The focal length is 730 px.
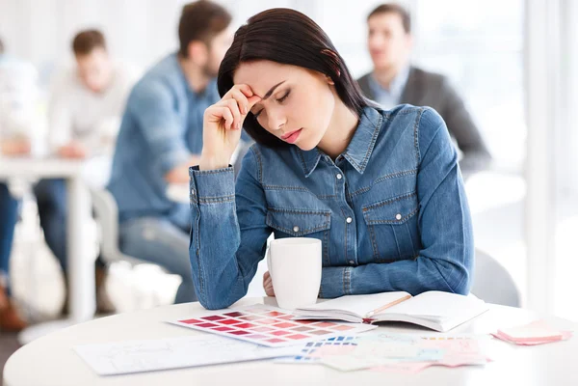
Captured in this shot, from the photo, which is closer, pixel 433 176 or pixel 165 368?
pixel 165 368

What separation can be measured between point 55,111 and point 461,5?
2333 millimetres

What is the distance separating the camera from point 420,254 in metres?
1.30

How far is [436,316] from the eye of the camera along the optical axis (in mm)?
1021

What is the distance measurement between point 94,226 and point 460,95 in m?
2.50

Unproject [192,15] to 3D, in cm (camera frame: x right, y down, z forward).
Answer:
(-38, -69, 286)

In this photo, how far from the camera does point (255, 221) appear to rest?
1.40 m

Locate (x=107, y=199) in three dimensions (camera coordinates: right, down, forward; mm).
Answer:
(-728, 25, 2934)

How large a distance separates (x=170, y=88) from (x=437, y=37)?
4.53ft

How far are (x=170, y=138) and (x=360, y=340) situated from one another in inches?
75.8

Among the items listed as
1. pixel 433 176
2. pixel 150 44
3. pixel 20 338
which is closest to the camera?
pixel 433 176

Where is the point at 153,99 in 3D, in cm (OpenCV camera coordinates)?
(-52, -36, 283)

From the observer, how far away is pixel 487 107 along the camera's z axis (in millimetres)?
3295

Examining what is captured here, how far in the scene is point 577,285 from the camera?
273cm

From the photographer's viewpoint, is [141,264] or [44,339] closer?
[44,339]

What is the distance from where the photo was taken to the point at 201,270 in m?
1.30

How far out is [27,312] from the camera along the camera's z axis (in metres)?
3.93

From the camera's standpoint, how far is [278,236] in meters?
1.42

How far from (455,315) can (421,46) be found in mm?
2724

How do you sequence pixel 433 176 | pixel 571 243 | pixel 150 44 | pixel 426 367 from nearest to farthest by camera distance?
pixel 426 367, pixel 433 176, pixel 571 243, pixel 150 44

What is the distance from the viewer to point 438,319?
102 centimetres

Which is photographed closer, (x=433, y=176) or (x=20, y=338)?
(x=433, y=176)

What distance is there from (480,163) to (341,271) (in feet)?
6.19
